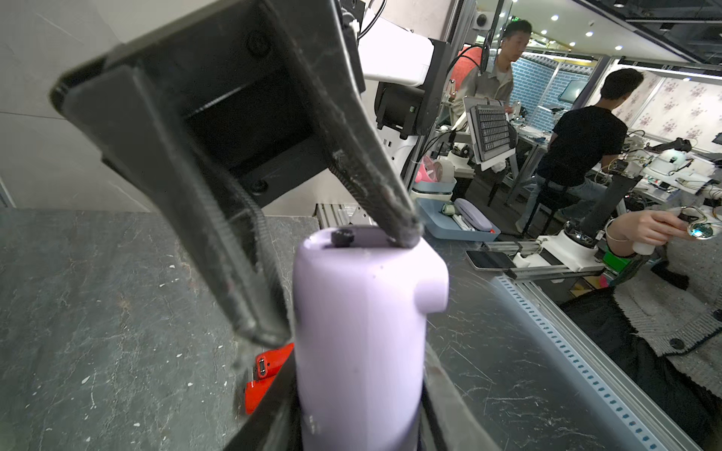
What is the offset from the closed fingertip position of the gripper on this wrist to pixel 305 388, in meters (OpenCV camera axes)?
(-0.015, -0.007, -0.027)

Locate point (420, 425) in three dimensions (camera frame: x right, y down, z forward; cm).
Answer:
(1.7, 5.6, 7.2)

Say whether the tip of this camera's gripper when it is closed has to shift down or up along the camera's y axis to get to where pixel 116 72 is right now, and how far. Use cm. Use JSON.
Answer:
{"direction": "up", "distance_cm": 8.2}

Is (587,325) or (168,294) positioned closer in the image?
(168,294)

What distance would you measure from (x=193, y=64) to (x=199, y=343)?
472 mm

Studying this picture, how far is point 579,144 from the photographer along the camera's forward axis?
2.013m

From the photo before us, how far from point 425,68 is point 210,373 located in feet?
1.730

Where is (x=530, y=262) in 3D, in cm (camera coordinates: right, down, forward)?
(54.3, 14.1, 81.1)

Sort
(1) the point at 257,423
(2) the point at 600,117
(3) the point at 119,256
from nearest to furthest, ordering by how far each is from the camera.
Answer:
(1) the point at 257,423, (3) the point at 119,256, (2) the point at 600,117

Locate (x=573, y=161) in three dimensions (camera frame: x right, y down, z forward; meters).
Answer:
(1.734, -0.411, 2.058)

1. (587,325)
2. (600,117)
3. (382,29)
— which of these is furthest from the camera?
(600,117)

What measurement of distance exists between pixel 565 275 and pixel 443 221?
40.2 cm

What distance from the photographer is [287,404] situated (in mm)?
72

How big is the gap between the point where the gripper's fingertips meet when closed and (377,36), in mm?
289

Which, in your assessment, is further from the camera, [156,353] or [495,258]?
[495,258]

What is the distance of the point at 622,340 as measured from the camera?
25.51 inches

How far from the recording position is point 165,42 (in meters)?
0.068

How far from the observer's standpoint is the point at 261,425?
64 mm

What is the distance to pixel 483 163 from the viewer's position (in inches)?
27.44

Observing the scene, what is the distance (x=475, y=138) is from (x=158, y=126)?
0.754 m

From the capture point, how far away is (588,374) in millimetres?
532

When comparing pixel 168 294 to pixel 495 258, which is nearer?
pixel 168 294

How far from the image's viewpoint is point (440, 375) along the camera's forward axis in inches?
3.15

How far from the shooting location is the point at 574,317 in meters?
0.706

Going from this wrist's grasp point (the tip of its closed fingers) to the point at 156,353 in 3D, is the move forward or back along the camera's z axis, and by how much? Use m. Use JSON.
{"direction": "forward", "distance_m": 0.295}

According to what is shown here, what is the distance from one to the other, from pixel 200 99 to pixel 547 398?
662 mm

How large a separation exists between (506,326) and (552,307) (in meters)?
0.197
